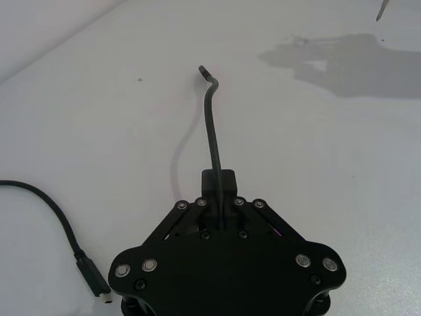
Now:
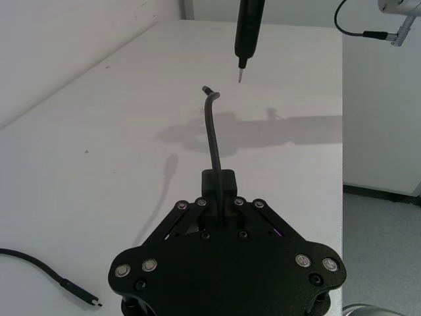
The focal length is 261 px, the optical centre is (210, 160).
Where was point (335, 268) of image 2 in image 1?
on the gripper
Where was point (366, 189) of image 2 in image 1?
out of view
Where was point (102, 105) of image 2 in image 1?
[169, 22]
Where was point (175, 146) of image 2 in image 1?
[249, 86]
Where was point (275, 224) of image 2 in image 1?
on the gripper
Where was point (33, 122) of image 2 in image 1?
[94, 37]
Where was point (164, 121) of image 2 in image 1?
[241, 49]
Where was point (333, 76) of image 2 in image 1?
out of view
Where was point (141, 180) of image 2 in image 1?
[196, 127]
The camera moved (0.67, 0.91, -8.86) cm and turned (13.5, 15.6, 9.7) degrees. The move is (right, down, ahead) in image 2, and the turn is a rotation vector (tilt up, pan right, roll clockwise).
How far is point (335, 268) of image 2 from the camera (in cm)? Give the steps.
Same point in image 1: it moves with the camera, so can't triangulate
Estimated depth ≈ 9.9 cm
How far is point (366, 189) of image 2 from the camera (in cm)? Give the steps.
Same point in image 1: out of view, so can't triangulate
Estimated depth ≈ 137.5 cm
